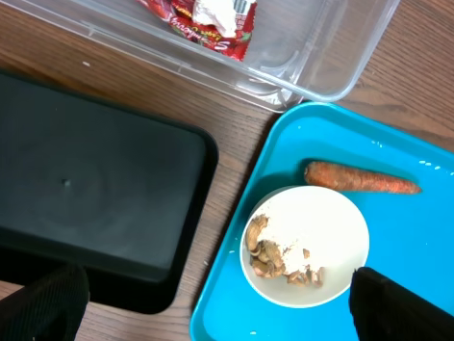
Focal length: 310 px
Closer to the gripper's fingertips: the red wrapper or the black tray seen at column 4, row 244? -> The red wrapper.
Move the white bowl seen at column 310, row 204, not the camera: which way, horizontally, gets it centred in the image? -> Left.
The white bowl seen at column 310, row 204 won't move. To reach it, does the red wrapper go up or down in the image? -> Down.
